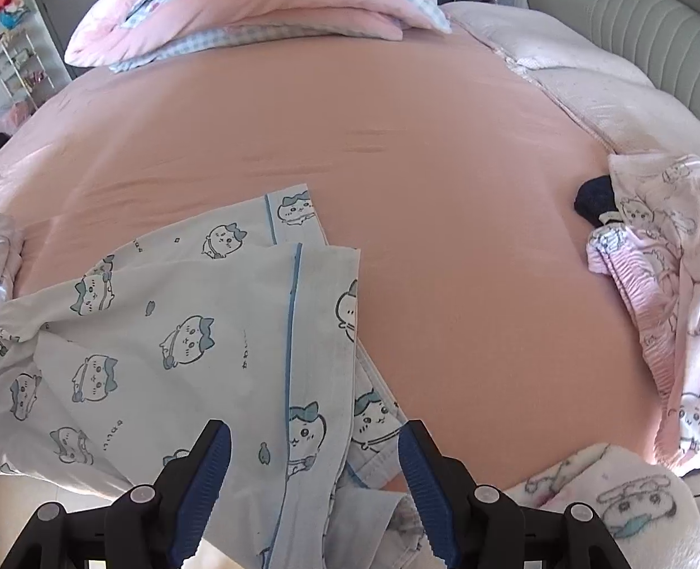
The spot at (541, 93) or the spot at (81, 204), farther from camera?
the spot at (541, 93)
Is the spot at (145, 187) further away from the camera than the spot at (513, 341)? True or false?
true
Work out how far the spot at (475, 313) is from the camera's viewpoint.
~23.2 centimeters
